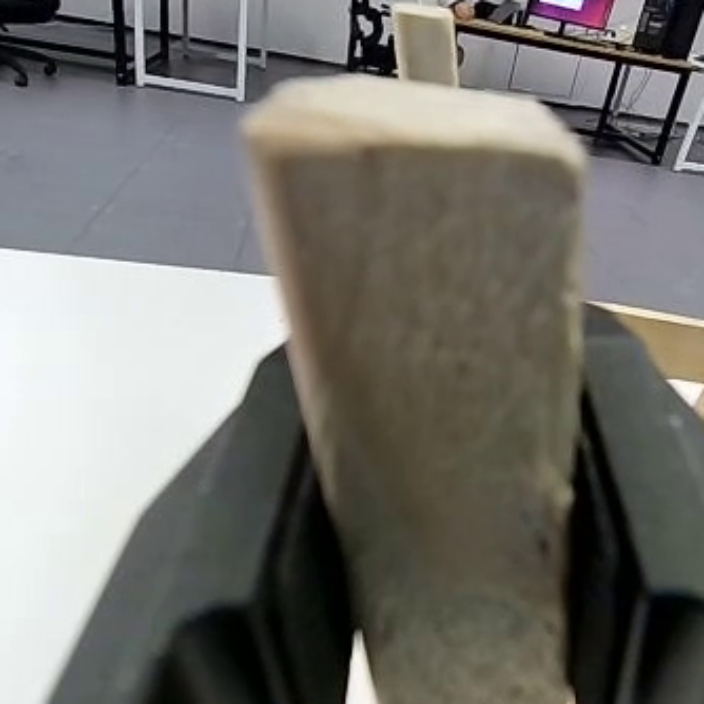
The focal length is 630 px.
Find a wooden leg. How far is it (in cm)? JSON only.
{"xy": [418, 205], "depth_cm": 5.4}
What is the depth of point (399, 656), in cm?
7.1
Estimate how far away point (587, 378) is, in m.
0.067
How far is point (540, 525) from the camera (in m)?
0.062
